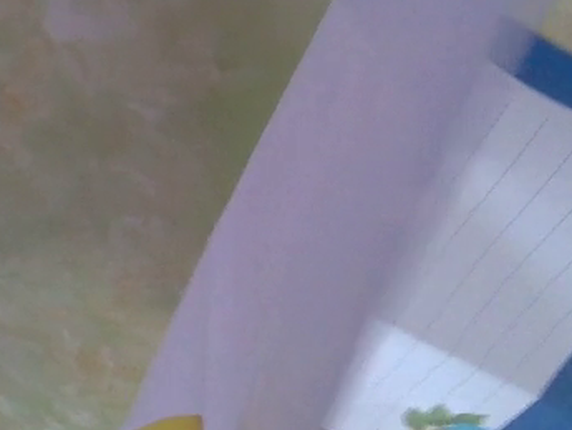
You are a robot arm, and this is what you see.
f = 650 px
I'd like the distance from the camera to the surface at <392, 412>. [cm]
23.1 cm.
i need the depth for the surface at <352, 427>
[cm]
24.1 cm.
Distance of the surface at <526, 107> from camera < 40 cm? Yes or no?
Yes.
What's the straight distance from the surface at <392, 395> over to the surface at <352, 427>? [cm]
2.4 cm.
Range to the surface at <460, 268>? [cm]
19.1 cm.
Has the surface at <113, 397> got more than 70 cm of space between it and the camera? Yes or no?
No.
